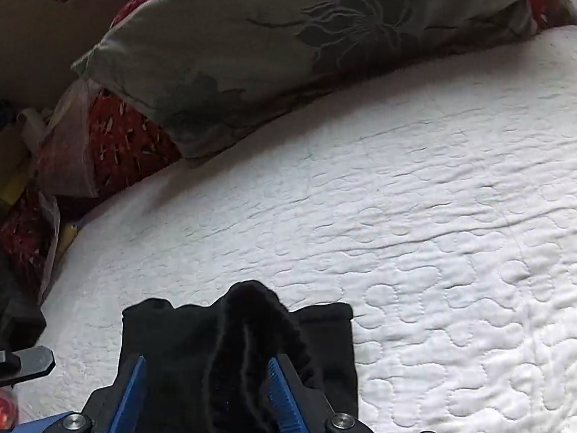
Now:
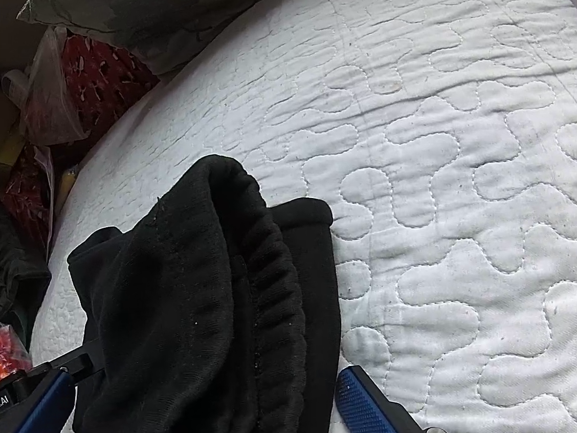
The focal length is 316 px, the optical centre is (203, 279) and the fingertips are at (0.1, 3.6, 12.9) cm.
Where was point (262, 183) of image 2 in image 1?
[309, 287]
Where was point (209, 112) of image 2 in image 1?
[256, 216]
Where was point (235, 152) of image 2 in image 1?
[287, 259]
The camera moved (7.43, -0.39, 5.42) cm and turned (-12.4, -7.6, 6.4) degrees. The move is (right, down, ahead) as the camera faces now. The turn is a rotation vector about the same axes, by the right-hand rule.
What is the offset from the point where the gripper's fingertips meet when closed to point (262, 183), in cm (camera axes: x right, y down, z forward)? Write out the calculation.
In image 1: (309, 287)
Lens distortion: small
Corrected for the turn = (309, 287) rotated by (12.4, 7.6, -6.4) degrees = (358, 201)
Parallax in x = 358 − 262 = 96 px
Pixels from centre = 358 − 203 = 155 px
Depth = (focal length × move right − pixels from centre × move ahead) / parallax = (316 × 7.43 − 155 × 5.42) / 96 = (2347.88 − 840.1) / 96 = 1507.78 / 96 = 15.7 cm
Right of the camera ≈ 3.1 cm
Down from the camera ≈ -5.0 cm
Offset = (right, down, depth) − fingertips = (3.1, -5.0, 15.7) − (0.1, 3.6, 12.9) = (3.0, -8.6, 2.8) cm
Between the fingers? no
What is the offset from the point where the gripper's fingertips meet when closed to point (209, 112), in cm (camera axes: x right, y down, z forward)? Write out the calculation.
In image 1: (256, 216)
Lens distortion: large, but it mostly cancels out here
Corrected for the turn = (256, 216) rotated by (12.4, 7.6, -6.4) degrees = (294, 128)
Parallax in x = 294 − 209 = 85 px
Pixels from centre = 294 − 203 = 91 px
Depth = (focal length × move right − pixels from centre × move ahead) / parallax = (316 × 7.43 − 91 × 5.42) / 85 = (2347.88 − 493.22) / 85 = 1854.66 / 85 = 21.8 cm
Right of the camera ≈ 0.5 cm
Down from the camera ≈ -12.8 cm
Offset = (right, down, depth) − fingertips = (0.5, -12.8, 21.8) − (0.1, 3.6, 12.9) = (0.4, -16.4, 8.9) cm
Between the fingers? no
